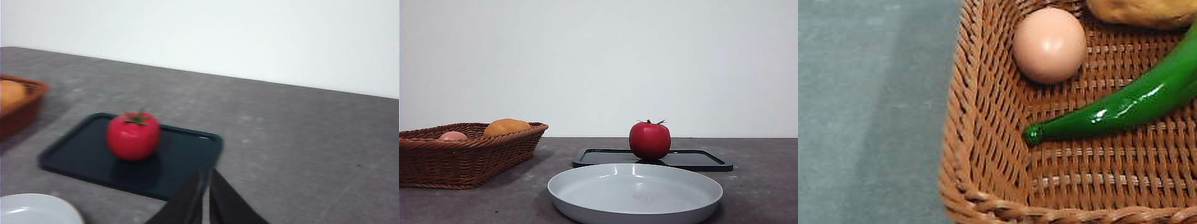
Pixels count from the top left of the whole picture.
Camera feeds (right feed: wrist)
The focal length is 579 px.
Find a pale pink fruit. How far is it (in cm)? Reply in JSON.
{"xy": [1052, 44], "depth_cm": 33.0}
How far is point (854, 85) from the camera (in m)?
0.405
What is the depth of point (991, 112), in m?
0.278
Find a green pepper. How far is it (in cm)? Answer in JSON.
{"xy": [1146, 87], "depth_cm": 30.4}
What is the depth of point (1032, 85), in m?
0.354
